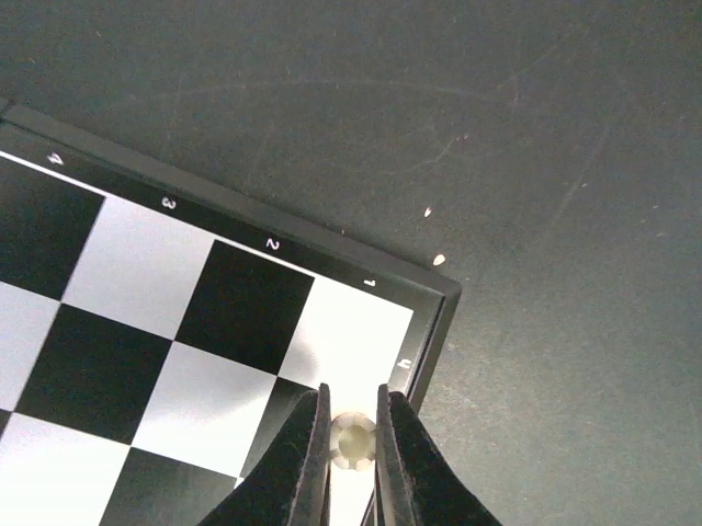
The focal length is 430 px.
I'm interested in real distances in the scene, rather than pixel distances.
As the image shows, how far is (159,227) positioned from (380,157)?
7.6 centimetres

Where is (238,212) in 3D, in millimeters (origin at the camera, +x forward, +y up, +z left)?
(126, 16, 33)

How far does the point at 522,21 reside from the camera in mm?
162

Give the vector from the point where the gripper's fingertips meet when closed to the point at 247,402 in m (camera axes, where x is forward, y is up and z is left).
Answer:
(0.030, -0.007, 0.031)

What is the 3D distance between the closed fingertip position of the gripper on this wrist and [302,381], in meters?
0.037

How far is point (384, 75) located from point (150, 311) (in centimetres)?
11.0

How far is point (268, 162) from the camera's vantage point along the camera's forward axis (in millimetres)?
144

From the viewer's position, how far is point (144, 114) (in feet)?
0.447

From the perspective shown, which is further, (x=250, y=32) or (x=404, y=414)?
(x=250, y=32)

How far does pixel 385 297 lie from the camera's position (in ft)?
0.440

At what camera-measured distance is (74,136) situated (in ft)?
0.390

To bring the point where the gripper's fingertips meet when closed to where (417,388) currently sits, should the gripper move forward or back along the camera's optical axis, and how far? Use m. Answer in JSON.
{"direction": "forward", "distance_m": 0.040}

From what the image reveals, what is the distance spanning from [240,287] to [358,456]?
0.060 m

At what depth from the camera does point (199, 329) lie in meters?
0.124

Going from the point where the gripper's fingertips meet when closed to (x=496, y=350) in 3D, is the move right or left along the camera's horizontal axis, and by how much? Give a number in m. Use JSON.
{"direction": "right", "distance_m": 0.052}

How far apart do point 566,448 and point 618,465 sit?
0.080ft

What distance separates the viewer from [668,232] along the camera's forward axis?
0.173 metres

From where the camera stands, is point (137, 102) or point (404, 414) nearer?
point (404, 414)

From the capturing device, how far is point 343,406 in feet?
0.430

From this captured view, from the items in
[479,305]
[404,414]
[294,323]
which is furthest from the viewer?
[479,305]

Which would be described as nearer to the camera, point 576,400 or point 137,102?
point 137,102

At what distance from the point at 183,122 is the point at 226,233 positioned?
1.71 inches

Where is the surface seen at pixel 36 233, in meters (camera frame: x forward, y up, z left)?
(0.116, 0.009, 0.086)

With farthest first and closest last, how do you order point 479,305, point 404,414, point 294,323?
point 479,305 → point 294,323 → point 404,414

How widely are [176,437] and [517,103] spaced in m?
0.162

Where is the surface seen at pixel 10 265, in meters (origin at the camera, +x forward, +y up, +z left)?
(0.115, 0.000, 0.092)

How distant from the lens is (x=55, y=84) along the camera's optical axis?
0.432 feet
